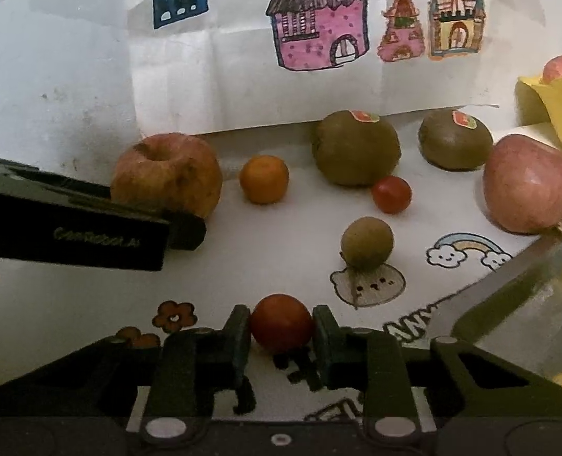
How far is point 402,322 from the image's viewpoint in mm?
175

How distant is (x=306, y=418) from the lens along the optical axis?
137 mm

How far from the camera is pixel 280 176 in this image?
252 mm

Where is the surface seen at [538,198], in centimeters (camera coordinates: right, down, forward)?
(15.4, -1.7, 19.7)

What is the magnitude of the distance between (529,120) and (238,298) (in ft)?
1.395

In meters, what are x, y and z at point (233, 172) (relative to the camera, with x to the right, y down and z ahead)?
(-0.035, -0.041, 0.284)

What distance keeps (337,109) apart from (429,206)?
0.326 feet

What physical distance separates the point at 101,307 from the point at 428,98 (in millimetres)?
304

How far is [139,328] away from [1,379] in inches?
3.08

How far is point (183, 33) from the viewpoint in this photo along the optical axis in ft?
0.731

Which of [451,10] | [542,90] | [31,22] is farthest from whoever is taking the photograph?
[542,90]

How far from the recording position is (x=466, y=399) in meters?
0.062

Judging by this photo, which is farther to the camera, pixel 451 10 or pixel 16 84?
pixel 451 10

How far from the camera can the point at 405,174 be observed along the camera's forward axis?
29.4 centimetres

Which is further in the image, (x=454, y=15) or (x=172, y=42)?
(x=454, y=15)

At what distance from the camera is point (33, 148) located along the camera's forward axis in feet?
0.726

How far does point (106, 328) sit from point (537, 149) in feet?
0.871

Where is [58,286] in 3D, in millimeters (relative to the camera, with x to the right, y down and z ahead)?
(-127, 34, 195)

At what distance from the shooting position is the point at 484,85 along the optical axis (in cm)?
34.4

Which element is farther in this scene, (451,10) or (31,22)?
(451,10)

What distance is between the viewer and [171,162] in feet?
0.677

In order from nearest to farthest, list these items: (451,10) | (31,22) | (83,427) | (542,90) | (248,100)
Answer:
(83,427) < (31,22) < (248,100) < (451,10) < (542,90)

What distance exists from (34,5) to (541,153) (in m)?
0.325
